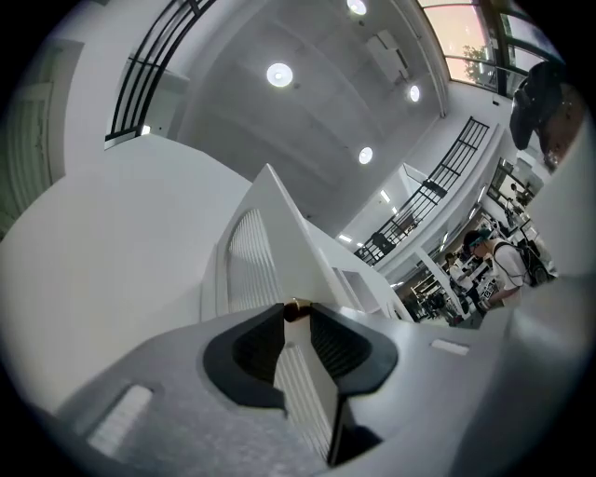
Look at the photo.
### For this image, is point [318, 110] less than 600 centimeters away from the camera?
yes

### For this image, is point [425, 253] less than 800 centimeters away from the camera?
yes

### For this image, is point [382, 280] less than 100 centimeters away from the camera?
no

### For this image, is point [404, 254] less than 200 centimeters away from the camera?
no

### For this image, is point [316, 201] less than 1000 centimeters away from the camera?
yes

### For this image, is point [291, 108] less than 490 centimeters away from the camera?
yes

